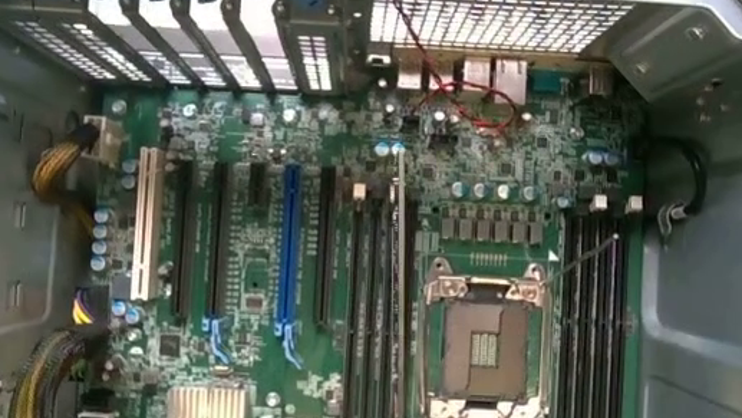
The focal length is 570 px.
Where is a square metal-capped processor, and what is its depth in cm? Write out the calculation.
Pixel: (485, 348)
Endpoints: (483, 398), (486, 303)
Span in pixels = √((486 - 483)² + (398 - 303)²) = 95 px
Real span ≈ 5.5 cm
Distance = focal length · real span / span in pixels = 570 · 5.5 / 95 = 33.0 cm
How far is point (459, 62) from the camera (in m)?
0.314
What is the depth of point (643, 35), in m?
0.251
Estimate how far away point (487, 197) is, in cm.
33.2
